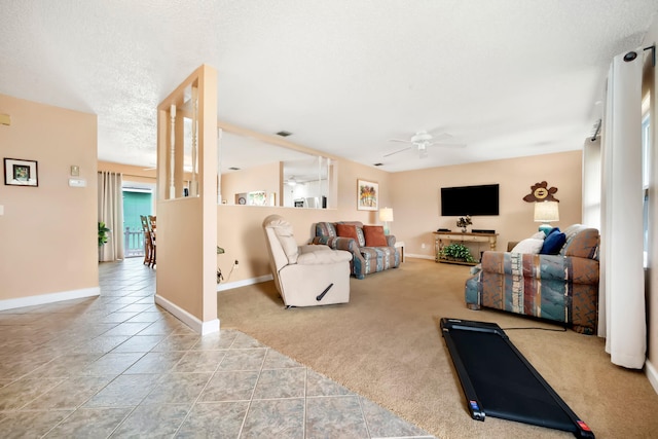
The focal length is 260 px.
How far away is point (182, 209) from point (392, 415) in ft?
7.93

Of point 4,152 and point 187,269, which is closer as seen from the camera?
point 187,269

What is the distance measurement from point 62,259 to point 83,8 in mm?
2946

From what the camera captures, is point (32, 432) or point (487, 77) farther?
point (487, 77)

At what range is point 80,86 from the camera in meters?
2.65

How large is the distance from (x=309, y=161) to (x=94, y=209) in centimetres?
399

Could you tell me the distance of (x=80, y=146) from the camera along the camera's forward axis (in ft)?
10.9

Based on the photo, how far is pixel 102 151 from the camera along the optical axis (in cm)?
518

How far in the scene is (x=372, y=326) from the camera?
94.6 inches

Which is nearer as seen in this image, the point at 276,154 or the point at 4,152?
the point at 4,152

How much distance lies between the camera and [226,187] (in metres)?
8.31

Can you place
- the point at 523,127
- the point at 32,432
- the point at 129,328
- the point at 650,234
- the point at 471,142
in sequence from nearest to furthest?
the point at 32,432
the point at 650,234
the point at 129,328
the point at 523,127
the point at 471,142

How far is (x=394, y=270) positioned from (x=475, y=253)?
2317 mm

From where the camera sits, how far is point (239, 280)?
389 centimetres

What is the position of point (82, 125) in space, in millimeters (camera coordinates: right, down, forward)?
(-3163, -1202, 3320)

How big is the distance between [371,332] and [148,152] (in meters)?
5.58

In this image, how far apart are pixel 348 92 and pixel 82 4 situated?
2.10m

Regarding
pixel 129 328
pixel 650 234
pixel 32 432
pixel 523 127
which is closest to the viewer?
pixel 32 432

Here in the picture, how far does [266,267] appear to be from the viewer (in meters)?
4.31

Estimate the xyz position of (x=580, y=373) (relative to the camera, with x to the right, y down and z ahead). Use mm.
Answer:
(1626, 998, 1672)

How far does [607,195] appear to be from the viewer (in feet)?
6.45

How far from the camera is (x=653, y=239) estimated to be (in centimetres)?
168

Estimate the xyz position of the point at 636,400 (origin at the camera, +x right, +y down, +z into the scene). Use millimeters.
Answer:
(1697, 998, 1425)
